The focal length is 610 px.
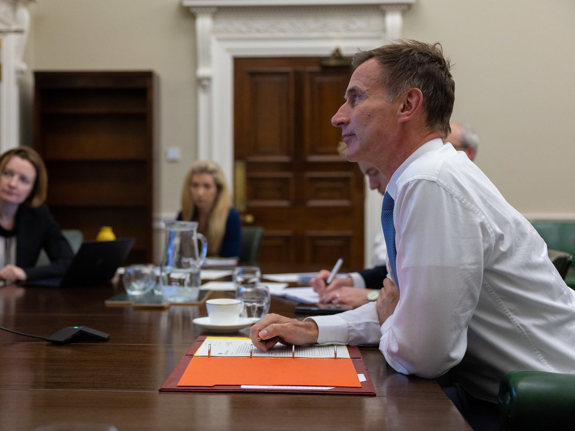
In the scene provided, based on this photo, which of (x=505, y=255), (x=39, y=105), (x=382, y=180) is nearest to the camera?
(x=505, y=255)

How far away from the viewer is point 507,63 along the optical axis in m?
5.02

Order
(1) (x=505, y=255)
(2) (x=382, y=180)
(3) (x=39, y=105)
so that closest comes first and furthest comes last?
(1) (x=505, y=255) → (2) (x=382, y=180) → (3) (x=39, y=105)

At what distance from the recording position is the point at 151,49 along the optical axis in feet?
16.8

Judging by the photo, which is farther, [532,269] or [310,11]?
[310,11]

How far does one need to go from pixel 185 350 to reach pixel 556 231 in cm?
423

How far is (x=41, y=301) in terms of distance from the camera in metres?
1.89

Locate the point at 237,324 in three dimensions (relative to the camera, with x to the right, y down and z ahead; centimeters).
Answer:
(-11, 25, 139)

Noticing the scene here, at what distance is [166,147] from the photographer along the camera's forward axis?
5.12 meters

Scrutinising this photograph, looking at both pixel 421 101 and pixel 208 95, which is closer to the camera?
pixel 421 101

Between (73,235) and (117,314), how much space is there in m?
1.88

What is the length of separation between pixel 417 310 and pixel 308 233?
411cm

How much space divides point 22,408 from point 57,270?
1695mm

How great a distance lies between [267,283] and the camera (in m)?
2.36

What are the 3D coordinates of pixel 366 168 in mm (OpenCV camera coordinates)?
(286, -171, 2224)

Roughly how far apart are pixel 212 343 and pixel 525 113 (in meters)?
4.47

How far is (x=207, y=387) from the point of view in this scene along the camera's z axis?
0.96 metres

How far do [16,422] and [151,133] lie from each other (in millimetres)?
4208

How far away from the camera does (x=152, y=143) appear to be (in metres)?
4.84

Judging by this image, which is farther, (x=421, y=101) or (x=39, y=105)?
(x=39, y=105)

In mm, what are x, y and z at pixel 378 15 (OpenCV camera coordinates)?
(740, -1628, 4976)

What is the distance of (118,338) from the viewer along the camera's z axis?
1340 millimetres

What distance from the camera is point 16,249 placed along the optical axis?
2.72 m
